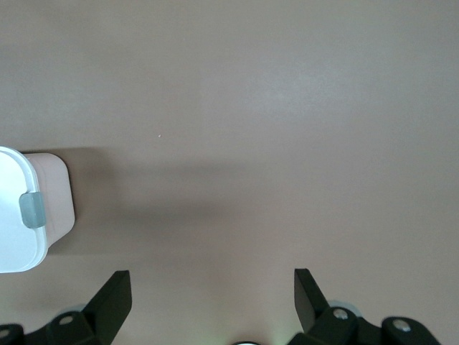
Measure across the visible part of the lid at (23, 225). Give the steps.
Physical span ≈ 21.9 cm
Endpoints: (23, 156), (23, 270)
Apparent span = 270 − 156 = 114 px
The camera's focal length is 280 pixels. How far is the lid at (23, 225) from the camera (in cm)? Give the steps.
Distance = focal length × physical span / apparent span = 280 × 21.9 / 114 = 53.8 cm
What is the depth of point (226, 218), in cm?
64.5
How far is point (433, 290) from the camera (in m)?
0.642
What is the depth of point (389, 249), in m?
0.632
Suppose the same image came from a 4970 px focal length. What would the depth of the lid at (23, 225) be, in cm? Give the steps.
Distance = focal length × physical span / apparent span = 4970 × 21.9 / 114 = 954.8 cm
